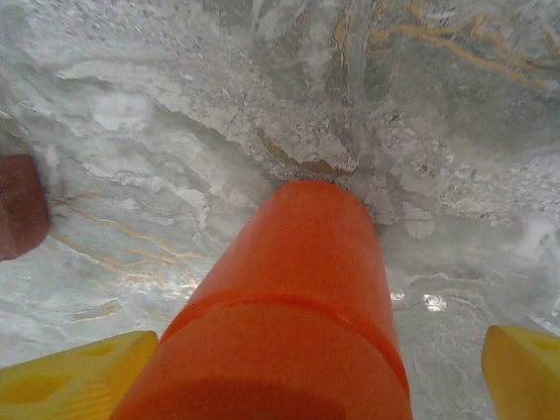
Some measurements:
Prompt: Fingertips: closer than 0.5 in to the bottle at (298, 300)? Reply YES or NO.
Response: NO

